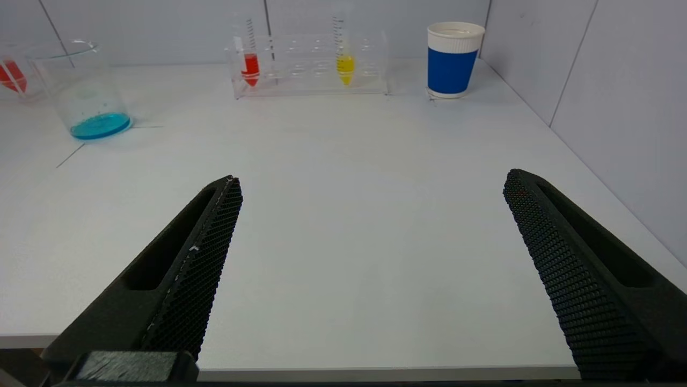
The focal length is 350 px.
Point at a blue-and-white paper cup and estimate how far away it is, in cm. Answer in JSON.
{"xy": [454, 36], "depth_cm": 44.6}
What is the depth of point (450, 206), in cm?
32.4
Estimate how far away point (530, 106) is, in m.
0.48
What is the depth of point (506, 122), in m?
0.45
